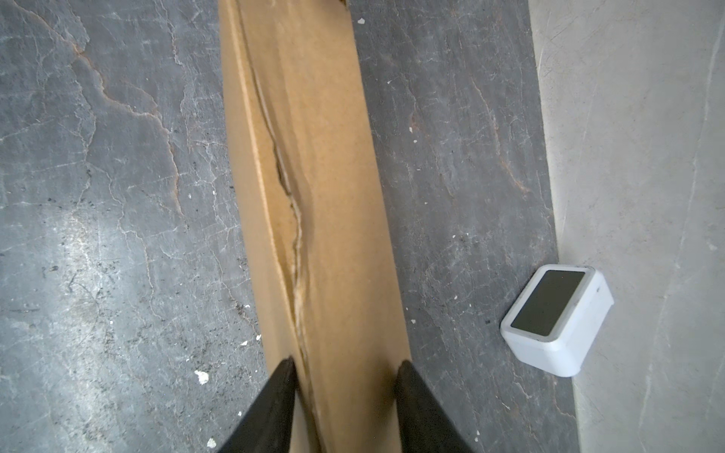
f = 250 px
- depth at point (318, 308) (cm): 8.1
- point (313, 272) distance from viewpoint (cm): 8.2
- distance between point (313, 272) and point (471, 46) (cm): 43.2
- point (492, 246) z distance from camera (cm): 35.6
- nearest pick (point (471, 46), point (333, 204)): point (333, 204)
